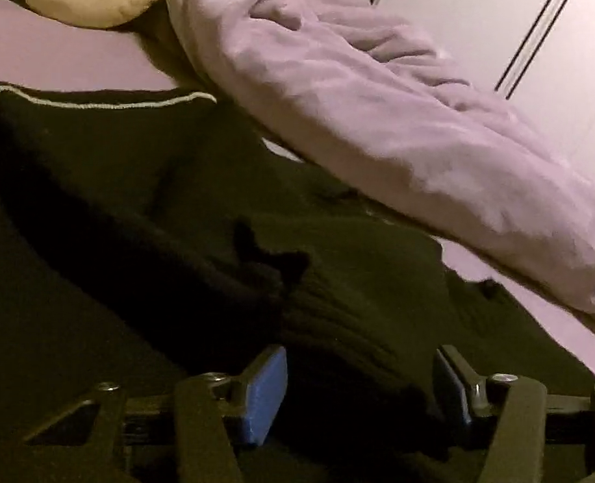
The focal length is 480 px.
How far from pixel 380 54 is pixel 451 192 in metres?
0.486

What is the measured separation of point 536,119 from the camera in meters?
1.862

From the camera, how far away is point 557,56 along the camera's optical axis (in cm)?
175.6

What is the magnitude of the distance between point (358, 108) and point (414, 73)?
1.302 feet

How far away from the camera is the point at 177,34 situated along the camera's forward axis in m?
0.602

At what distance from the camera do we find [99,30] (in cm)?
61.3

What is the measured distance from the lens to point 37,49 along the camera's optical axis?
0.449m

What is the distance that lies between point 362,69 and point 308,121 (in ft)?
0.440

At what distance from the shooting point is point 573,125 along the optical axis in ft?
5.835

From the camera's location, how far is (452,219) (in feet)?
1.546

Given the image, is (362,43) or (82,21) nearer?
(82,21)

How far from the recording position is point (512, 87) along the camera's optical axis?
6.197 feet

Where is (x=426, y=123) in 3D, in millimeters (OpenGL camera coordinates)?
(135, 125, -489)

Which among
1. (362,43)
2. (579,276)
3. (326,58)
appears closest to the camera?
(579,276)

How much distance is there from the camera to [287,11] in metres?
0.562

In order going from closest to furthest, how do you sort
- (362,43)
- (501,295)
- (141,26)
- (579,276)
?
1. (501,295)
2. (579,276)
3. (141,26)
4. (362,43)

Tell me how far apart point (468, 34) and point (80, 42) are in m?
1.879

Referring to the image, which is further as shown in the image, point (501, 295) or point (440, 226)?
point (440, 226)

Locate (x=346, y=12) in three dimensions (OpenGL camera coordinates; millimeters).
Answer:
(87, 454, -880)

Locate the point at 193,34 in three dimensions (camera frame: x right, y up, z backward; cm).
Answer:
(-13.7, 26.0, -56.4)

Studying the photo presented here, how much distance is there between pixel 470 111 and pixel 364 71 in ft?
1.130

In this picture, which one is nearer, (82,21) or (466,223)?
(466,223)

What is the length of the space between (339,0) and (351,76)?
0.522 metres
